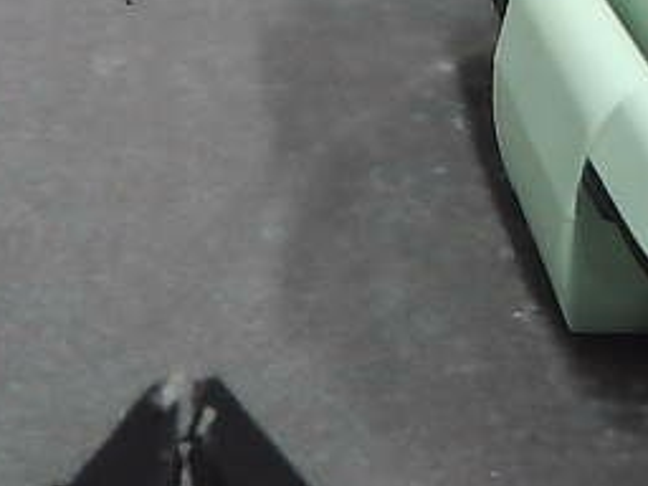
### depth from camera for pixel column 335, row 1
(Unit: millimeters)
Approximately 454 mm.

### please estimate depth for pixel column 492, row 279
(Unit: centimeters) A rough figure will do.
Approximately 33 cm.

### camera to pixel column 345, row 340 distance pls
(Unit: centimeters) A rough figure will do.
Approximately 30 cm.

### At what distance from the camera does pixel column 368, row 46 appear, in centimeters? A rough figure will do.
Approximately 43 cm.

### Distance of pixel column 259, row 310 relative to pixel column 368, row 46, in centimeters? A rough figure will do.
Approximately 15 cm.

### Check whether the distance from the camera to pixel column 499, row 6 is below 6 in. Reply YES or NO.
NO.

